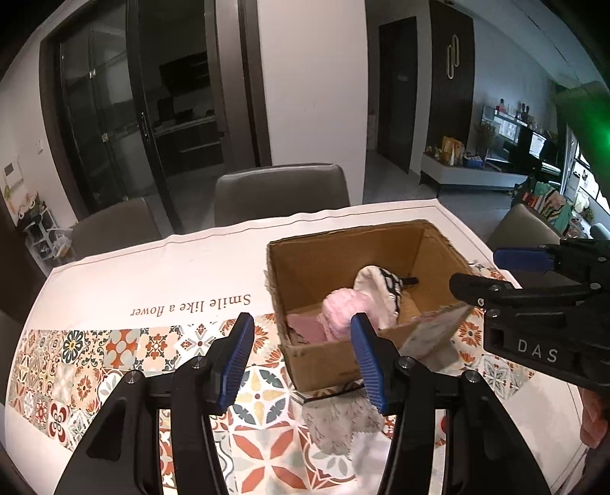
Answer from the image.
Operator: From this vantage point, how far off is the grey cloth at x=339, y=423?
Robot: 23.6 cm
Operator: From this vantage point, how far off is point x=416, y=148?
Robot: 227.8 cm
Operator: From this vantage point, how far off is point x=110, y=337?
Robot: 33.8 cm
